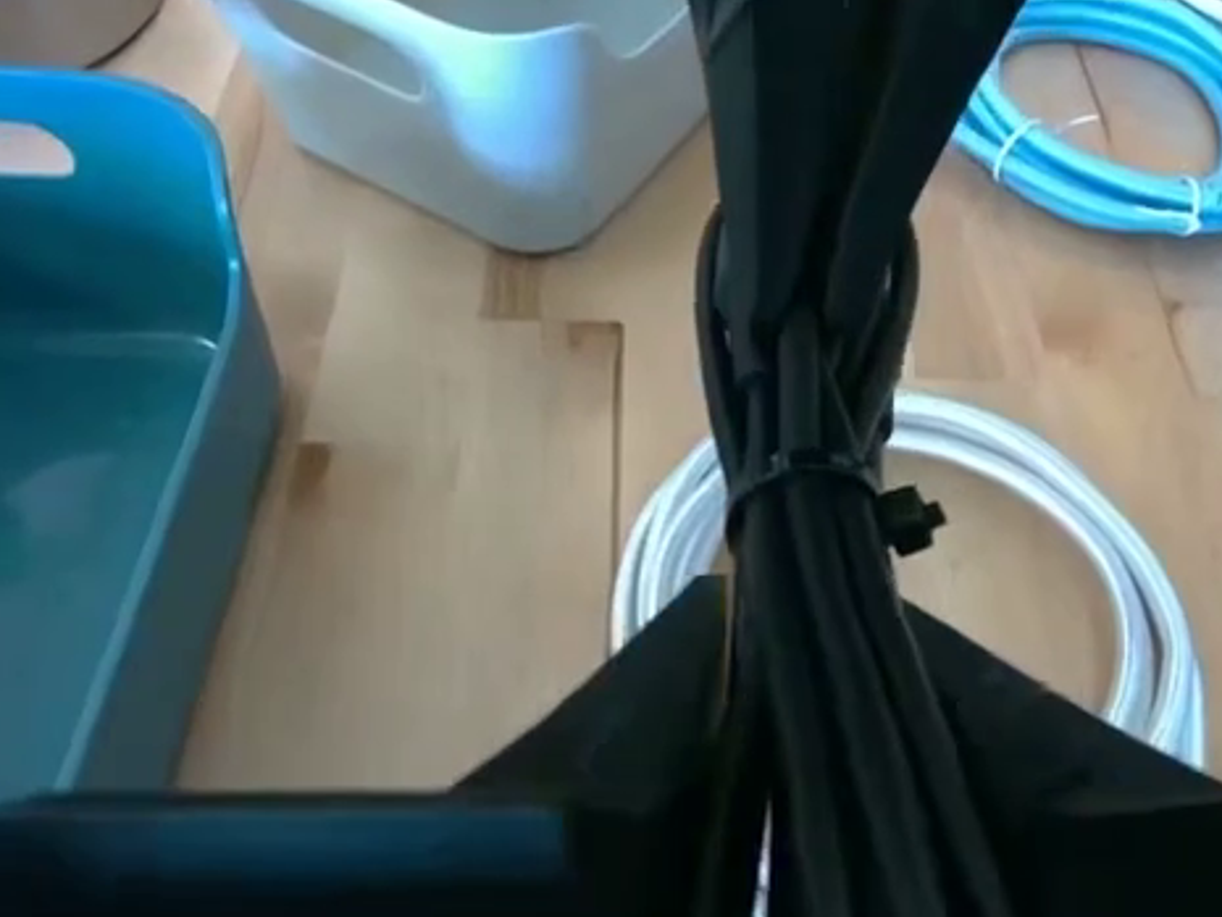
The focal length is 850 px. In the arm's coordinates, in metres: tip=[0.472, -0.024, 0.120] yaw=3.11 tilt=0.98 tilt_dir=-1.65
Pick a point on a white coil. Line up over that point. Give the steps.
White coil: at (1099, 550)
Where the gripper would land: (790, 617)
Offset right in the picture ≈ 0.096 m
Offset up in the picture ≈ 0.062 m
Picture right, in the arm's axes = (cos(yaw), sin(yaw)) = (cos(3.11), sin(3.11)) = (-1.000, 0.032)
Picture up, in the arm's axes = (-sin(yaw), cos(yaw)) = (-0.032, -1.000)
Move = offset right × picture right + offset up × picture up = 0.096 × (-1.000, 0.032) + 0.062 × (-0.032, -1.000) = (-0.098, -0.059) m
New position = tip + move = (0.472, -0.024) + (-0.098, -0.059) = (0.374, -0.083) m
Distance to move = √((-0.098)² + (-0.059)²) = 0.114 m
Already lined up (within 0.02 m)? 0.114 ≥ 0.02, so no
